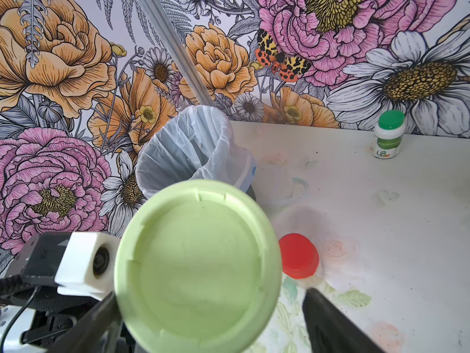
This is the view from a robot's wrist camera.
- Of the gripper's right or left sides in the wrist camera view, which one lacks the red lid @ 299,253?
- left
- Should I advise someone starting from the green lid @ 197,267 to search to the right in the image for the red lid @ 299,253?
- yes
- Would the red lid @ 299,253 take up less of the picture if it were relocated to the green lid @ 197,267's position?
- no
